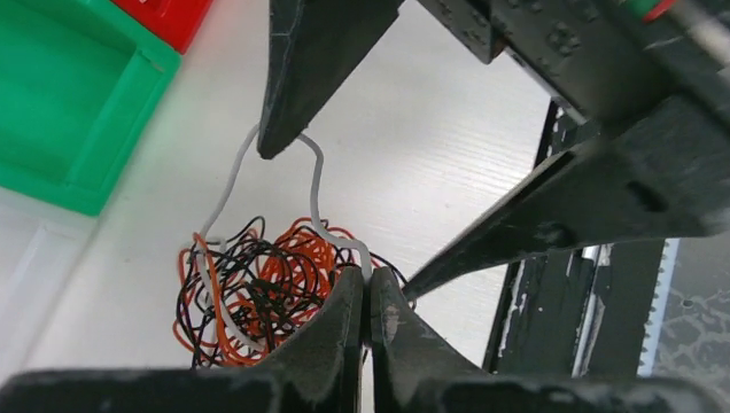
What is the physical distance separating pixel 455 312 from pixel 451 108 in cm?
15.7

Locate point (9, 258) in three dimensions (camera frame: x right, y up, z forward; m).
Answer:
(-0.240, -0.035, 0.336)

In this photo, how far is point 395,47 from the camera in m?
0.38

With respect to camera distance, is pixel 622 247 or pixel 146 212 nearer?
pixel 146 212

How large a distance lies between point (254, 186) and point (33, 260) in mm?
155

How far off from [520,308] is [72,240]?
32.7 cm

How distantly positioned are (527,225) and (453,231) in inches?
10.27

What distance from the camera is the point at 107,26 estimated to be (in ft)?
0.99

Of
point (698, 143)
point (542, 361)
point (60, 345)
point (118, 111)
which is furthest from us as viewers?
point (542, 361)

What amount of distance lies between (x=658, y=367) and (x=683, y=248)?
0.10 m

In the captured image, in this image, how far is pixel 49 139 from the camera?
344 millimetres

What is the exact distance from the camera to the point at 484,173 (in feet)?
1.26

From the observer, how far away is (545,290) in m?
0.38

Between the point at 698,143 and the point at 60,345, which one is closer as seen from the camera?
the point at 698,143

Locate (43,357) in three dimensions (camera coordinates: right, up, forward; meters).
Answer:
(-0.217, -0.102, 0.334)

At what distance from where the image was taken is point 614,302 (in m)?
0.39

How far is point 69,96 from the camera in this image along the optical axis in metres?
0.35

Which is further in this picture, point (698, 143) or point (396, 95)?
point (396, 95)

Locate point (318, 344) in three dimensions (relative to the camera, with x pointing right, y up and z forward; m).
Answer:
(-0.008, -0.024, 0.087)

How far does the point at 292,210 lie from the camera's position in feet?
1.19

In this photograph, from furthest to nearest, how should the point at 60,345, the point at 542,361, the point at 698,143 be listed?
1. the point at 542,361
2. the point at 60,345
3. the point at 698,143

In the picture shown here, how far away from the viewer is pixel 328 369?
75 mm
